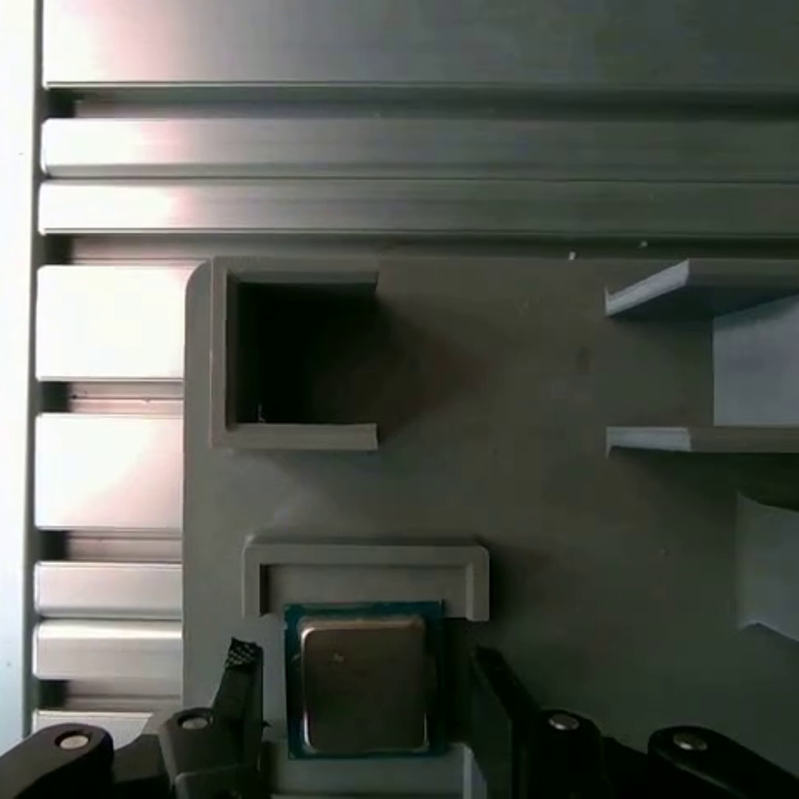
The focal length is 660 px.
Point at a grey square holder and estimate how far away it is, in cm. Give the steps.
Pixel: (781, 315)
Edges: (730, 260), (730, 451)
Size in the image = 451 - 260 = 191 px
Actual size ≈ 3.8 cm
Distance from the camera = focal length × actual size / size in the image = 660 × 3.8 / 191 = 13.1 cm
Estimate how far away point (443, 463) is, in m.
0.169
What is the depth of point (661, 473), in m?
0.168
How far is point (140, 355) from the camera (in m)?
0.178
